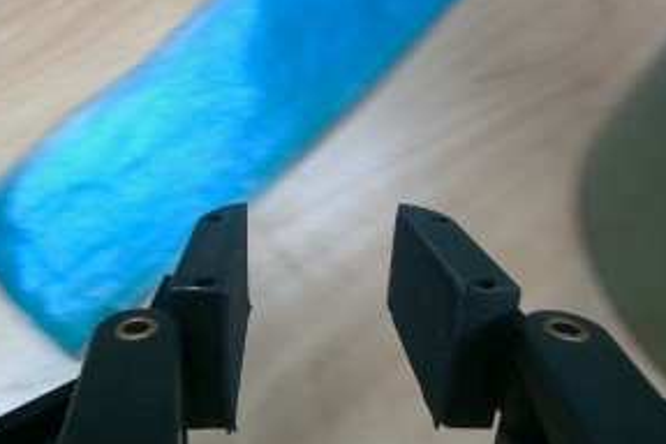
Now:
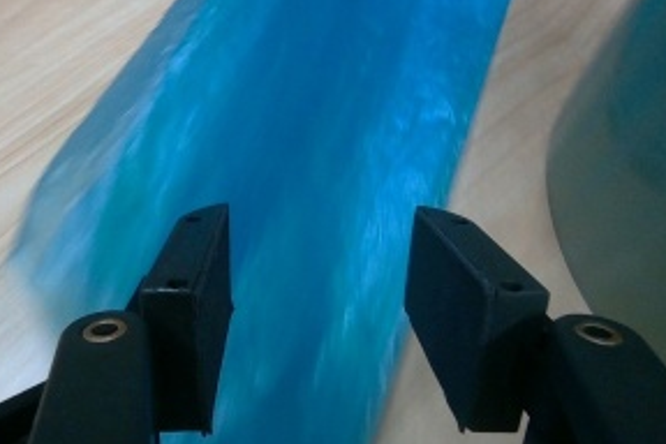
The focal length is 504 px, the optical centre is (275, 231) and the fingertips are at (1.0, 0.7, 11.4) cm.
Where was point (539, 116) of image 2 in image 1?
[567, 144]
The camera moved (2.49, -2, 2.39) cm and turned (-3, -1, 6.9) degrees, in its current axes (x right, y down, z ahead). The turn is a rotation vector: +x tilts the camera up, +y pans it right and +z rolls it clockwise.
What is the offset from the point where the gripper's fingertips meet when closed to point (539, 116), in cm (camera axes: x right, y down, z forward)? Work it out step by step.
In image 1: (567, 144)
Lens distortion: small
Corrected for the turn = (567, 144) rotated by (3, 1, -6.9) degrees = (568, 80)
Shift in y = 80 - 116 = -36 px
Pixels from centre = 80 - 231 = -151 px
Depth = (focal length · move down - pixels from centre · move ahead) / shift = (504 · (-2) - (-151) · 2.39) / (-36) = (-1008 - (-360.89)) / (-36) = -647.11 / (-36) = 18.0 cm
Right of the camera = (x - centre x) · depth / focal length = (539 - 275) · 18.0 / 504 = 9.4 cm
Down from the camera = (y - centre y) · depth / focal length = (116 - 231) · 18.0 / 504 = -4.1 cm
From the fingertips = (right, down, depth) - fingertips = (9.4, -4.1, 18.0) - (1.0, 0.7, 11.4) = (8.4, -4.8, 6.6) cm
If I closed now, would that point be between the fingertips? no
